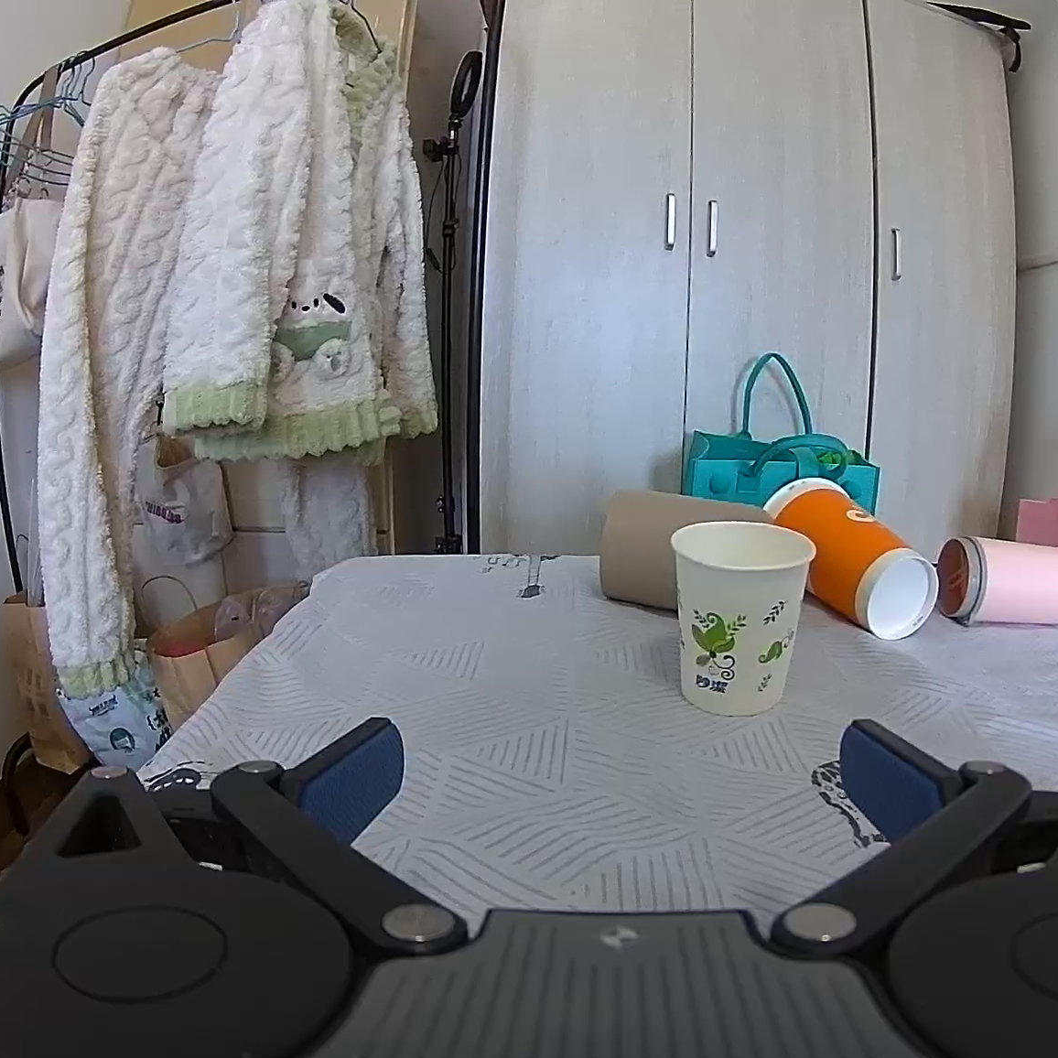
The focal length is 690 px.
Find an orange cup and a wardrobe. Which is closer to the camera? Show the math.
Orange cup: at (868, 572), depth: about 40.9 cm
Wardrobe: at (715, 183), depth: about 102.4 cm
Compare the depths: 40.9 < 102.4
Closer to the camera: orange cup
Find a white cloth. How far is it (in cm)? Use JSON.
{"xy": [114, 258], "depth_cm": 66.2}
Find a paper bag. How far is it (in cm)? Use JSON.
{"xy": [59, 745], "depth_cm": 94.8}
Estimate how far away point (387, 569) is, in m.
0.496
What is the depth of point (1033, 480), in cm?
118.0
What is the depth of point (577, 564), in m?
0.531
